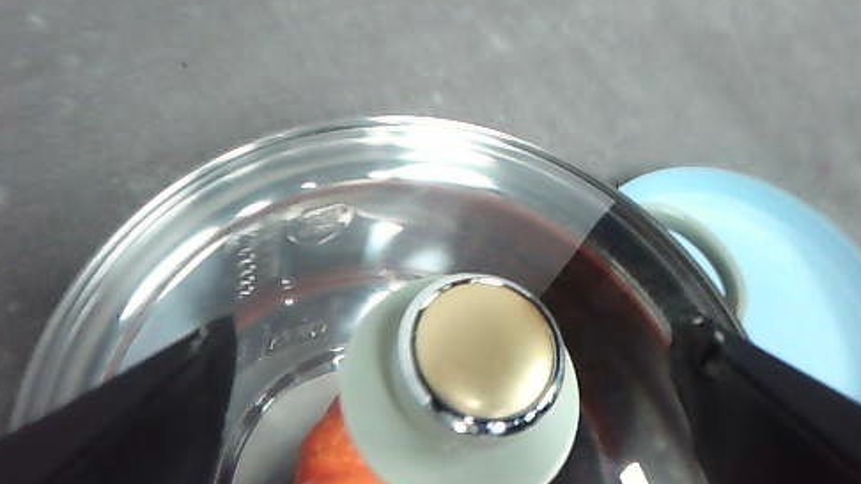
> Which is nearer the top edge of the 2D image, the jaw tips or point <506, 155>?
point <506, 155>
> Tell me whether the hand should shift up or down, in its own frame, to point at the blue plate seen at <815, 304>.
down
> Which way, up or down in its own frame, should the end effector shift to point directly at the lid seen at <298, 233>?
down
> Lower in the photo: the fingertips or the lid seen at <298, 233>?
the fingertips
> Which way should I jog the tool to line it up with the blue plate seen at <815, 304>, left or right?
right
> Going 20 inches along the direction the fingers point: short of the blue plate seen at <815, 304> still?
no
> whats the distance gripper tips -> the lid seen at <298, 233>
about 7.7 inches
